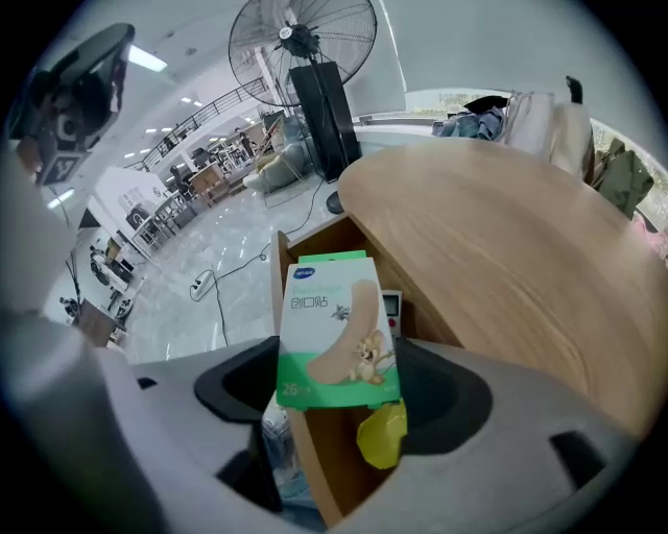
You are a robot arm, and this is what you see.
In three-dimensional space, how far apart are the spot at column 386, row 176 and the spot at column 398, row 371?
The spot at column 386, row 176 and the spot at column 398, row 371 sit about 0.233 metres from each other.
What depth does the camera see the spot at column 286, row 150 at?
In this image, the depth of the spot at column 286, row 150 is roughly 1.544 metres.
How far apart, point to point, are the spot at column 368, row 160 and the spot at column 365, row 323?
The vector from the spot at column 368, row 160 to the spot at column 365, row 323 has a length of 0.314 metres.
